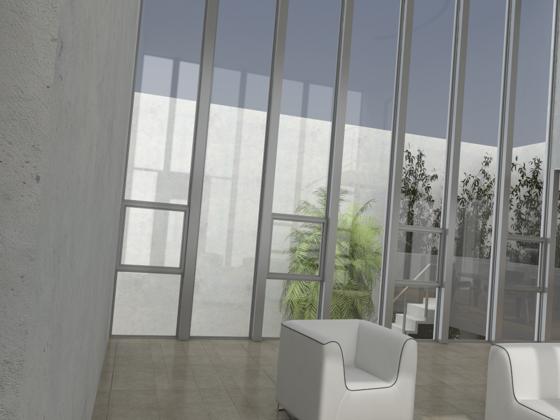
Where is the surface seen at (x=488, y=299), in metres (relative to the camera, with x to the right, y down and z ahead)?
(3.10, 1.33, 7.23)

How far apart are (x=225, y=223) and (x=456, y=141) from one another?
11.6ft

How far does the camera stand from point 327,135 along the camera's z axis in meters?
6.53

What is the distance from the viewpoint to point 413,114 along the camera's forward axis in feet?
22.7

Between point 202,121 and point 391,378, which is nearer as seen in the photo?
point 391,378

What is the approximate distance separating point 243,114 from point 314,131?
0.99m

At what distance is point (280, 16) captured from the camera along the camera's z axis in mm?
6253

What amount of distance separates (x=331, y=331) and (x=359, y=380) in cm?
50

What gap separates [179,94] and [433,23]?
386 cm

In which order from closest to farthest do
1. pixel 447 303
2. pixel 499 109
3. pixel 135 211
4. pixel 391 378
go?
1. pixel 391 378
2. pixel 135 211
3. pixel 447 303
4. pixel 499 109

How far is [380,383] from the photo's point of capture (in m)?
3.46

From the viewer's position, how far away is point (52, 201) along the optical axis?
99 cm

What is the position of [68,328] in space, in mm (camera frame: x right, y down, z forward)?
(-652, 365, 1495)

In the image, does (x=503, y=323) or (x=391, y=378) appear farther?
(x=503, y=323)

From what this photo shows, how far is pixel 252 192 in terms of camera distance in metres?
6.22

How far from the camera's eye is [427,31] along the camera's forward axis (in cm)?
701

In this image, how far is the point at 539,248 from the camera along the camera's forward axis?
7525 mm

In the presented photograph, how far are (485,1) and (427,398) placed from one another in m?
5.93

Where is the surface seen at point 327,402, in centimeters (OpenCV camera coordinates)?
(32, 127, 319)

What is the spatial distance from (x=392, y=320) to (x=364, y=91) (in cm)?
321

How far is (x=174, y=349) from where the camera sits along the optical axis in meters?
5.36

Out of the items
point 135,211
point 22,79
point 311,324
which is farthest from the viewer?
point 135,211
